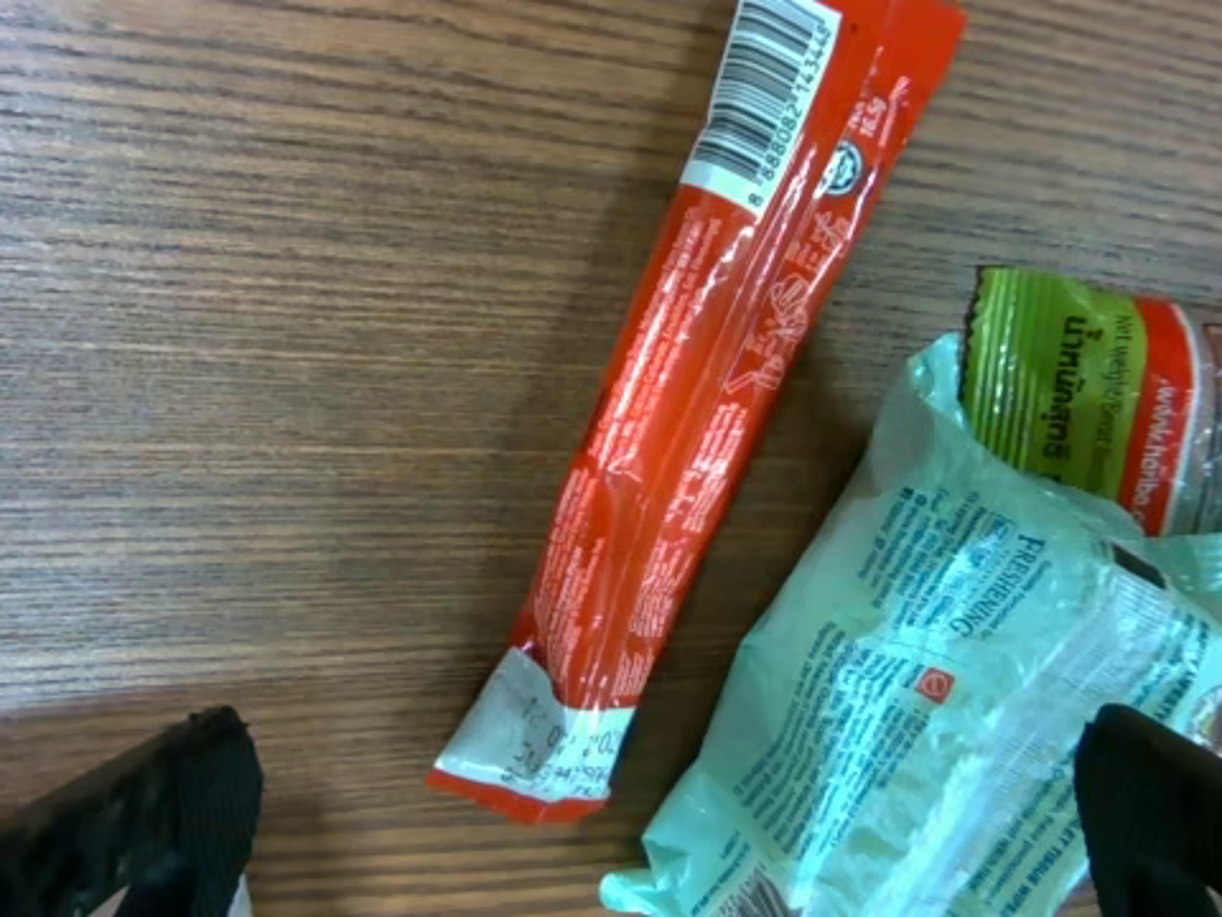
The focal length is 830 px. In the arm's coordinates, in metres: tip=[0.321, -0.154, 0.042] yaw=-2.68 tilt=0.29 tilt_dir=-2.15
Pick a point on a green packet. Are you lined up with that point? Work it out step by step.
Green packet: pixel (983, 612)
Going straight down, the gripper lands at: (600, 593)
Offset right in the picture ≈ 0.055 m
Offset up in the picture ≈ 0.002 m
Picture right, in the arm's axes = (cos(yaw), sin(yaw)) = (cos(-2.68), sin(-2.68)) = (-0.895, -0.445)
Picture up, in the arm's axes = (-sin(yaw), cos(yaw)) = (0.445, -0.895)
Move = offset right × picture right + offset up × picture up = 0.055 × (-0.895, -0.445) + 0.002 × (0.445, -0.895) = (-0.048, -0.026) m
New position = tip + move = (0.321, -0.154) + (-0.048, -0.026) = (0.273, -0.180) m
Distance to move = √((-0.048)² + (-0.026)²) = 0.055 m
Lined up (within 0.02 m)? 0.055 ≥ 0.02, so no
